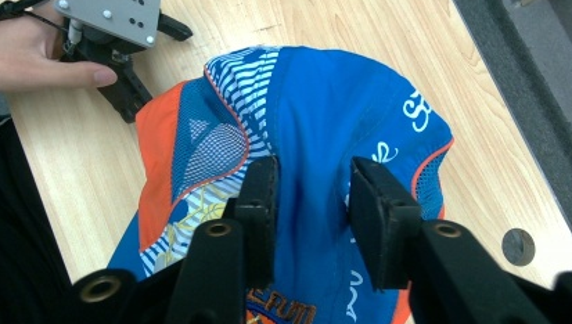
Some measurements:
the surface at (x=43, y=249) further from lens than the surface at (x=508, y=93)
Reply YES or NO. NO
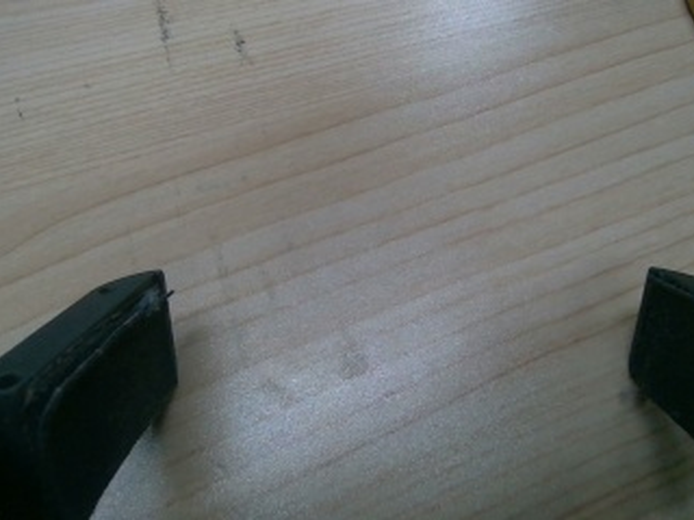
the surface at (x=144, y=183) further from lens than the surface at (x=653, y=440)
Reply YES or NO. YES
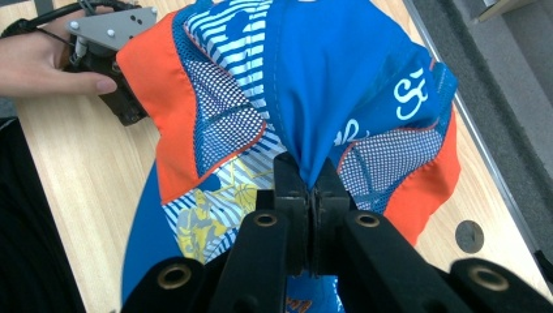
the surface at (x=480, y=247) further from lens than the surface at (x=112, y=148)
Reply YES or NO. YES
